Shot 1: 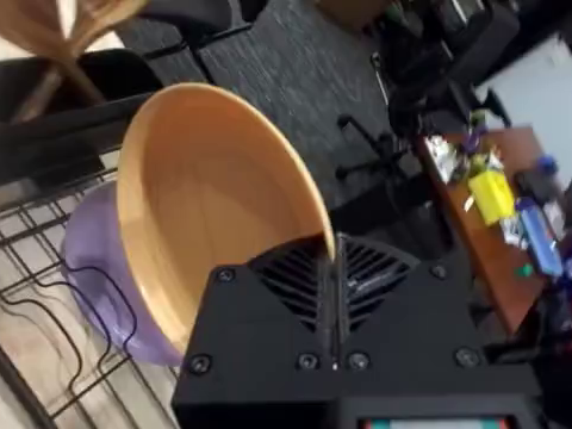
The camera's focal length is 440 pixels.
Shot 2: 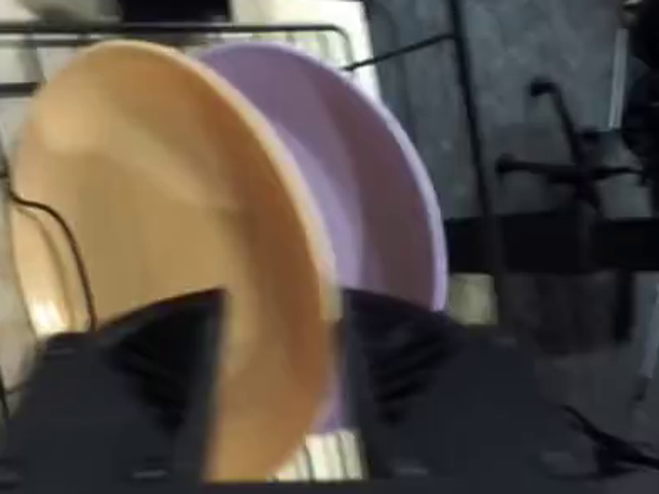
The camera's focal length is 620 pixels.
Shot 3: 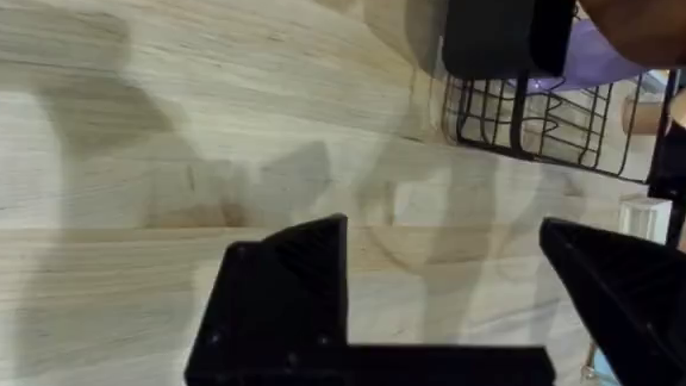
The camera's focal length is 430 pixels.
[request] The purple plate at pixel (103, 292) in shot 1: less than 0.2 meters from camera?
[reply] no
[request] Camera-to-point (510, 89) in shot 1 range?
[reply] about 3.0 meters
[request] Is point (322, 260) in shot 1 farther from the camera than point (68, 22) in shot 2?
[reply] no
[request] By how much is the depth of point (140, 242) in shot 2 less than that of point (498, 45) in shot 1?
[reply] 1.8 meters
